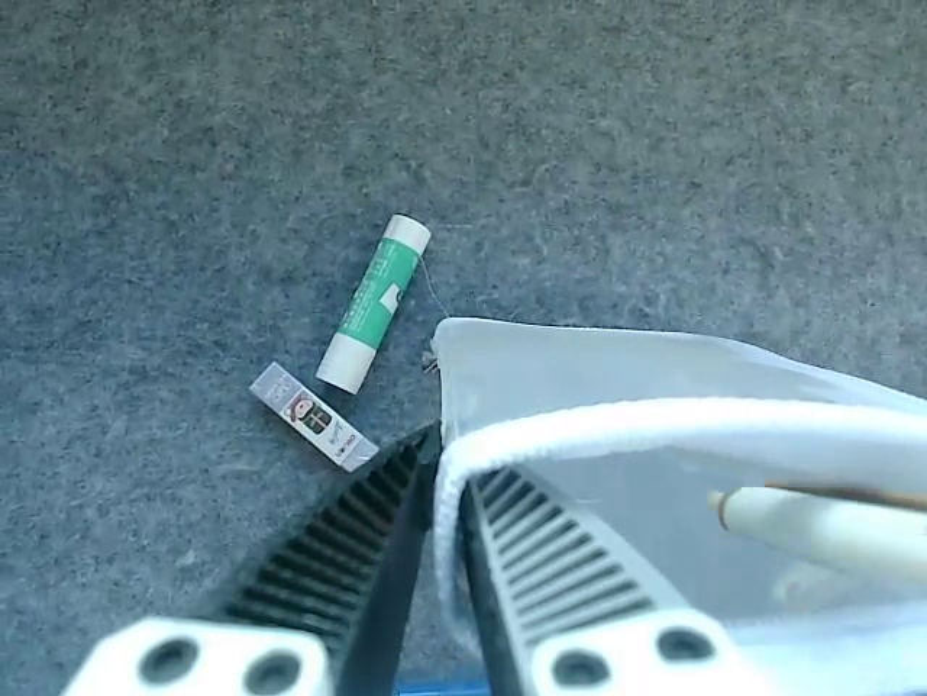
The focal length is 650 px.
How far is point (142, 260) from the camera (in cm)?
28.4
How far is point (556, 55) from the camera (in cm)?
30.9
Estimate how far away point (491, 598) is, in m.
0.093
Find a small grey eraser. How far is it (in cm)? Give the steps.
Location: (312, 415)
Endpoints: (300, 434), (325, 404)
Size in the image = √((325 − 300)² + (434 − 404)²) = 39 px
True size ≈ 1.6 cm
Depth = focal length × true size ÷ size in the image = 650 × 1.6 ÷ 39 = 26.7 cm
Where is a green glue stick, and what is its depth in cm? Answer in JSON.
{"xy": [374, 303], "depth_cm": 27.5}
